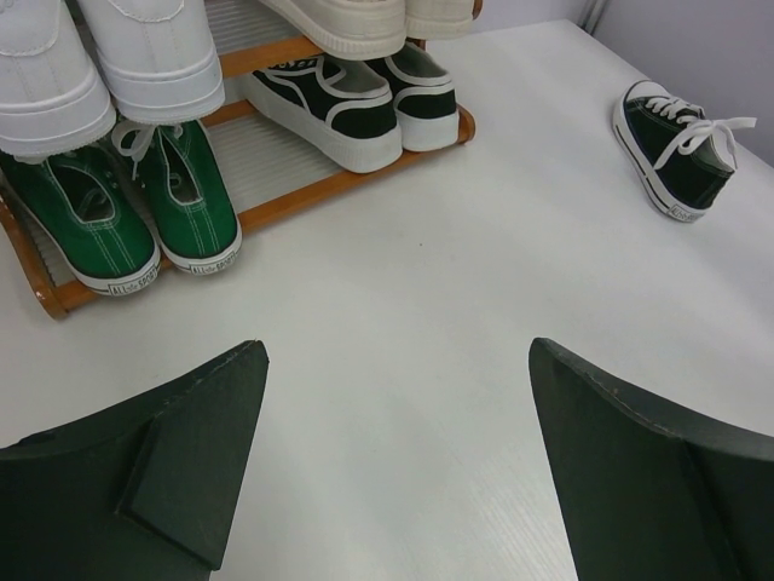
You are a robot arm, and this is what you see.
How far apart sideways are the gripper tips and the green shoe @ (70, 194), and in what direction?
26.0 cm left

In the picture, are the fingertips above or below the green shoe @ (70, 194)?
below

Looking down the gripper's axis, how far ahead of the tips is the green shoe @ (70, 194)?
21.5 cm

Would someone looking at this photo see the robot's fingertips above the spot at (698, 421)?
yes

